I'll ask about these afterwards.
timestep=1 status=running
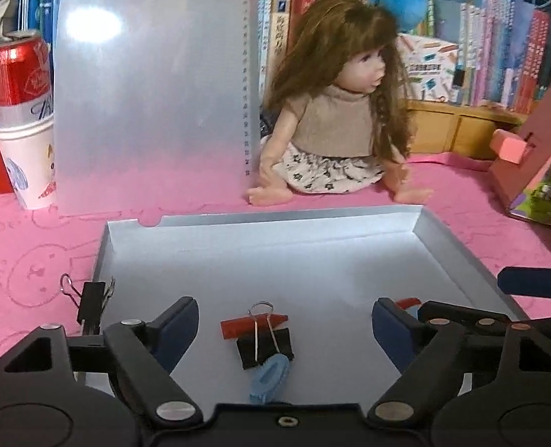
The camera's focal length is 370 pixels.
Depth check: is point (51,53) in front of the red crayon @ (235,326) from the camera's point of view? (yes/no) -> No
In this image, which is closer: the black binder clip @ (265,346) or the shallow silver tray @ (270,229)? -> black binder clip
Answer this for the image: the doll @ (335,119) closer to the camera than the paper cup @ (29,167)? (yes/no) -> No
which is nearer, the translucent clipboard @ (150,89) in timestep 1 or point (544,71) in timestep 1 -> translucent clipboard @ (150,89) in timestep 1
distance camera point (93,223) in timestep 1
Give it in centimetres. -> 33.1
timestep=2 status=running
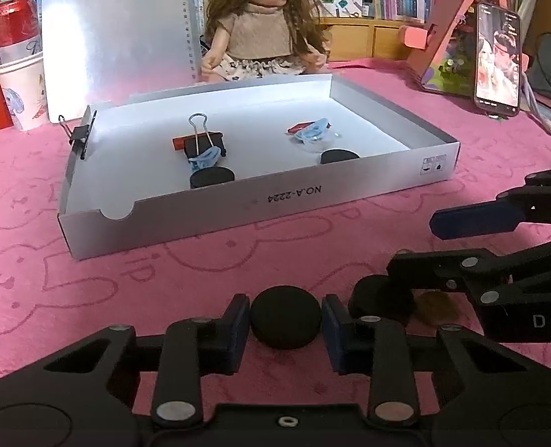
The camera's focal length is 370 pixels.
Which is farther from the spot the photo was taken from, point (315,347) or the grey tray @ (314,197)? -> grey tray @ (314,197)
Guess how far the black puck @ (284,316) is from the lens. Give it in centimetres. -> 16.1
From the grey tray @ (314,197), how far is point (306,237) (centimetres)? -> 3.1
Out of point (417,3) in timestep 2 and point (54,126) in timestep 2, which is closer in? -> point (54,126) in timestep 2
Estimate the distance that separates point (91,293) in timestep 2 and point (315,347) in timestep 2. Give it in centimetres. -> 12.5
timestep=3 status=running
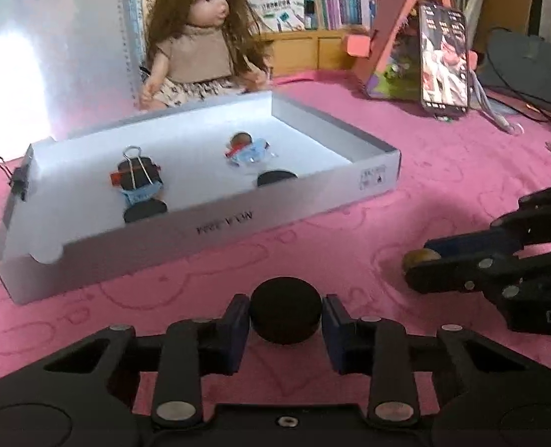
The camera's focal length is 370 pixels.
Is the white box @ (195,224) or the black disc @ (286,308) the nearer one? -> black disc
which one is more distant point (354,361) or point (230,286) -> point (230,286)
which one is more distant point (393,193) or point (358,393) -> point (393,193)
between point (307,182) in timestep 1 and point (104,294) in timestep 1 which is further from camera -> point (307,182) in timestep 1
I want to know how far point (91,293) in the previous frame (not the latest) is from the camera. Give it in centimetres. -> 18.9
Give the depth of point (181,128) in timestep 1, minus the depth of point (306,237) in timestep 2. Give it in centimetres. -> 13.7
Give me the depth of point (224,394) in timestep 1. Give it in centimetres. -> 20.4
